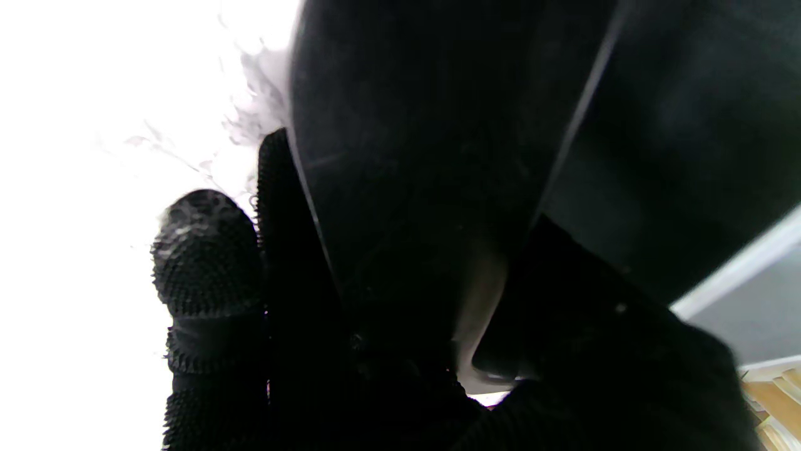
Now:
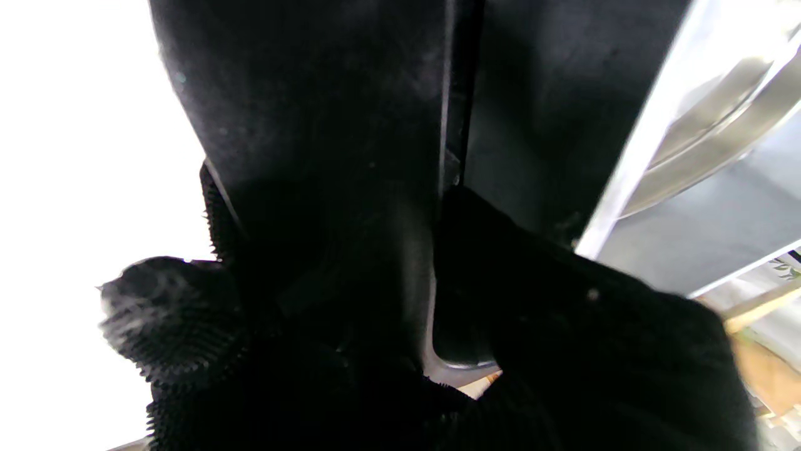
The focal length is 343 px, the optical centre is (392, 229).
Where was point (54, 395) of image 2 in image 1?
[65, 430]
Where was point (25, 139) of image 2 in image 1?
out of view
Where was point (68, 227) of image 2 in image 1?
[47, 316]
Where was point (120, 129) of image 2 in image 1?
[93, 228]
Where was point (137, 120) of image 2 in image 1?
[116, 219]
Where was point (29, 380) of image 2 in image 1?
[37, 420]
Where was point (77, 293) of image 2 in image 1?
[72, 367]
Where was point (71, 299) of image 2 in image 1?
[66, 370]
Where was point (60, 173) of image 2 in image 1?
[23, 269]
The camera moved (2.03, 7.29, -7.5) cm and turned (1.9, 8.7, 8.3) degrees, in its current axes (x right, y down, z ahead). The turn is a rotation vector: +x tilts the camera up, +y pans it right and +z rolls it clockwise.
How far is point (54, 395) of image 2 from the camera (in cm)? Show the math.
Match in image 1: (65, 430)
Lens distortion: too large to triangulate
Depth by eye ≈ 32.2 cm
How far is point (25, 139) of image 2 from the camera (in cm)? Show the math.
Match in image 1: out of view, so can't triangulate
Depth by eye ≈ 16.7 cm
